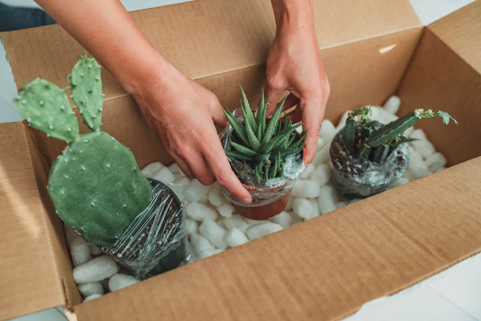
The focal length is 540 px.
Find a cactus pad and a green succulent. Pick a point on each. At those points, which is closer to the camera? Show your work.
Cactus pad: pixel (98, 187), depth ≈ 48.0 cm
Green succulent: pixel (380, 134), depth ≈ 58.9 cm
Comparison: 48.0 < 58.9
Answer: cactus pad
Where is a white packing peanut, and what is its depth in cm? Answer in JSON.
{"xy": [95, 270], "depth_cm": 55.7}
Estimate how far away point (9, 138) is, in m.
0.518
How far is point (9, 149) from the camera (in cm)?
51.0
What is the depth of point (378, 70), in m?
0.699
